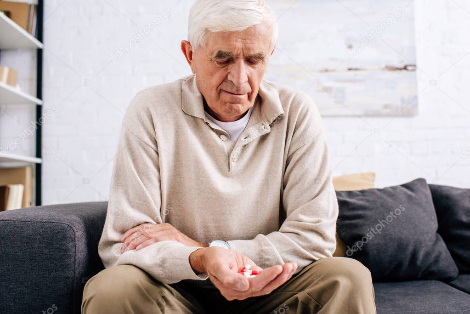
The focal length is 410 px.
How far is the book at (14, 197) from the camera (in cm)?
216.0
